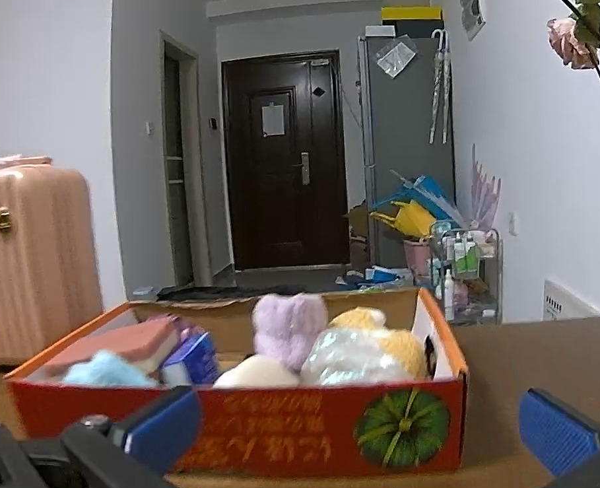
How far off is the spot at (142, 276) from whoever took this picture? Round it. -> around 312 centimeters
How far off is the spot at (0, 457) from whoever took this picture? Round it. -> around 7 centimeters
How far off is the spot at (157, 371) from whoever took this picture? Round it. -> around 35 centimeters
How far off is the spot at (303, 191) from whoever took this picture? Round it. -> around 491 centimeters
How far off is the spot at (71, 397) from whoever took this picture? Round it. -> around 31 centimeters
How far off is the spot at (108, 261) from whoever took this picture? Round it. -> around 283 centimeters
